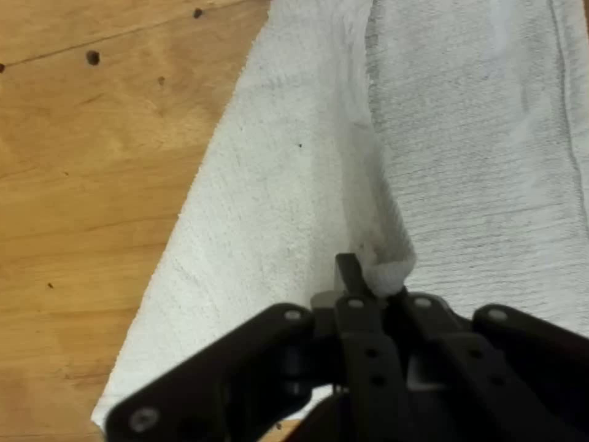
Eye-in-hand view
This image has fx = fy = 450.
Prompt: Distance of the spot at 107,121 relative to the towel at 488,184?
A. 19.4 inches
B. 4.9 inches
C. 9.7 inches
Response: C.

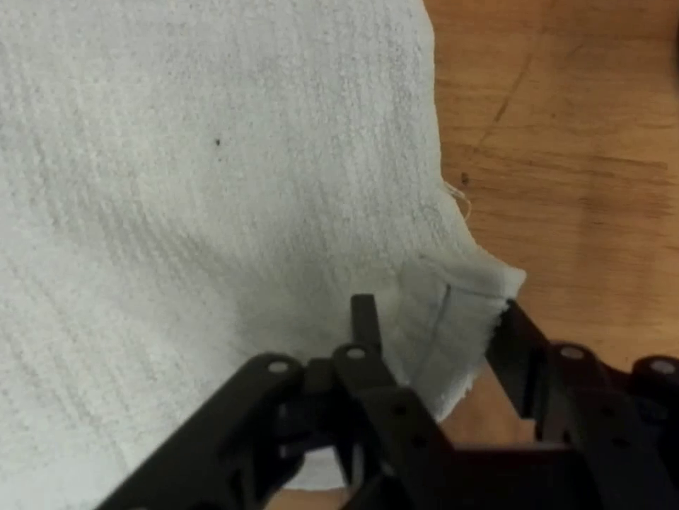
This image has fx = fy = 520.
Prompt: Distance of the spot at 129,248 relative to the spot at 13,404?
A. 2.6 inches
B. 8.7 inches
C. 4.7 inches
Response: A.

